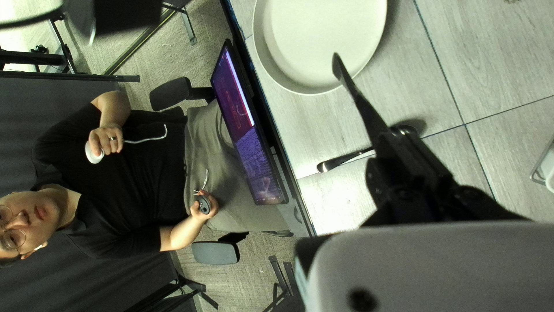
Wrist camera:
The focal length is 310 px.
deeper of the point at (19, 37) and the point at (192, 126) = point at (19, 37)
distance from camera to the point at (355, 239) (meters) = 0.081
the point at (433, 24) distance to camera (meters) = 0.445
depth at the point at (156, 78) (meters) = 2.345
